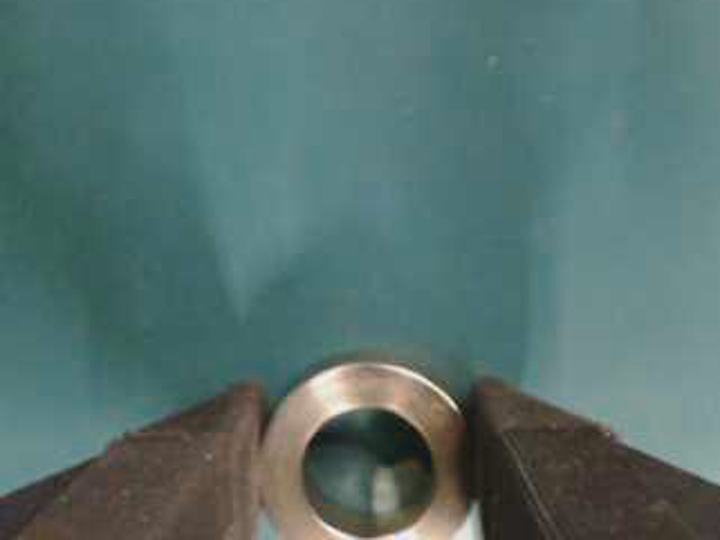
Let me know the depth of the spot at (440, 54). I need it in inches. 6.5 in.
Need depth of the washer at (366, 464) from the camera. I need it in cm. 16.8 cm, roughly.
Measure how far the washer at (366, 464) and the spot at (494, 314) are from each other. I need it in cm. Straight line: 2.3 cm.
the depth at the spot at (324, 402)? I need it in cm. Close to 16.0 cm.
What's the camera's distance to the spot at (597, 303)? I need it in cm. Maybe 16.8 cm.
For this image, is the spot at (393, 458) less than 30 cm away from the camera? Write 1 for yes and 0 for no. 1
